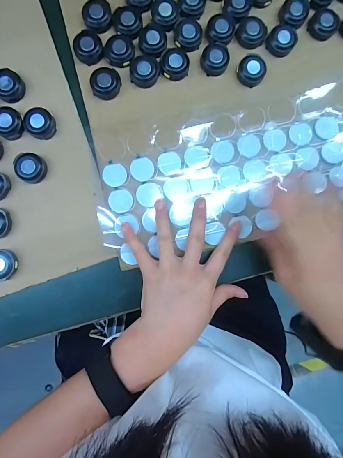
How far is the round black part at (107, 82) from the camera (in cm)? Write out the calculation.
Endpoints: (105, 67), (105, 100)
Physical size ≈ 3.4 cm
Size in pixels = 100 − 67 = 33 px
Focal length ≈ 290 px
Depth = focal length × physical size ÷ size in pixels = 290 × 3.4 ÷ 33 = 29.9 cm
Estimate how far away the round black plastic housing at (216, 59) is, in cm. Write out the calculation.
Endpoints: (214, 43), (214, 76)
Physical size ≈ 3.5 cm
Size in pixels = 76 − 43 = 33 px
Depth = focal length × physical size ÷ size in pixels = 290 × 3.5 ÷ 33 = 30.8 cm
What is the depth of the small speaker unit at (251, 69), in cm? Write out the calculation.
Endpoints: (251, 54), (251, 88)
Physical size ≈ 3.6 cm
Size in pixels = 88 − 54 = 34 px
Depth = focal length × physical size ÷ size in pixels = 290 × 3.6 ÷ 34 = 30.7 cm
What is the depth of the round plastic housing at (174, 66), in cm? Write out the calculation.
Endpoints: (174, 48), (174, 81)
Physical size ≈ 3.5 cm
Size in pixels = 81 − 48 = 33 px
Depth = focal length × physical size ÷ size in pixels = 290 × 3.5 ÷ 33 = 30.8 cm
